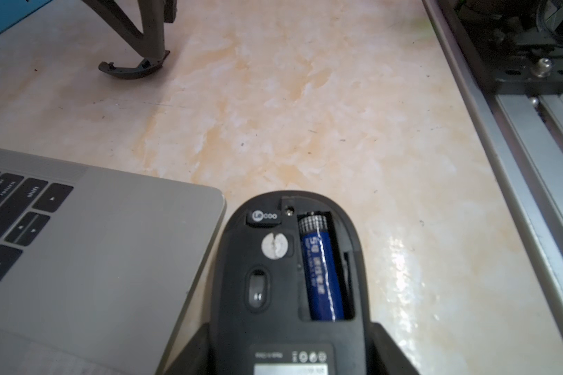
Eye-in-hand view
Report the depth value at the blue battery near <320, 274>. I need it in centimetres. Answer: Around 8.4 centimetres
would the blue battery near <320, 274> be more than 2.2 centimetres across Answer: No
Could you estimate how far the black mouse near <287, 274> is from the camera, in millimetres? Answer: Around 84 millimetres
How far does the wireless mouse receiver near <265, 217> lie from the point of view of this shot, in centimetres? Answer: Around 9.5 centimetres
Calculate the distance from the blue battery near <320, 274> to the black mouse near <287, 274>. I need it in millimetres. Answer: Around 12 millimetres
